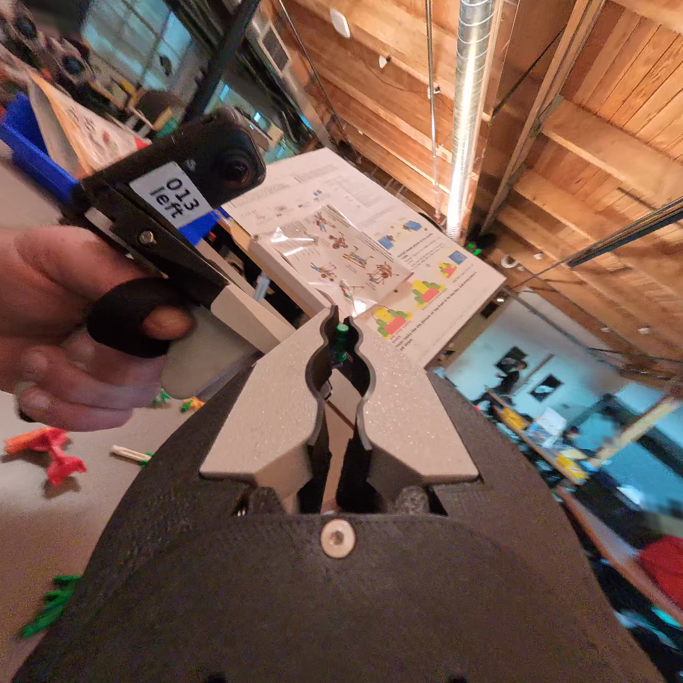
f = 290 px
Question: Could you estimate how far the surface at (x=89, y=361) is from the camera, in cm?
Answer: 13.9 centimetres

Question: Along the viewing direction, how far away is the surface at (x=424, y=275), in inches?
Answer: 17.4 inches

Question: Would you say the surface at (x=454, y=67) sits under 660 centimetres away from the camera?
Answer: yep

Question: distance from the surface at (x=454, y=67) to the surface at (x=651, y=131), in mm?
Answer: 1911 millimetres

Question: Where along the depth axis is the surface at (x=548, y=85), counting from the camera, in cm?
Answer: 219.4 centimetres

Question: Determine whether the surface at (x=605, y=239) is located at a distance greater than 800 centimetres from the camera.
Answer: nope

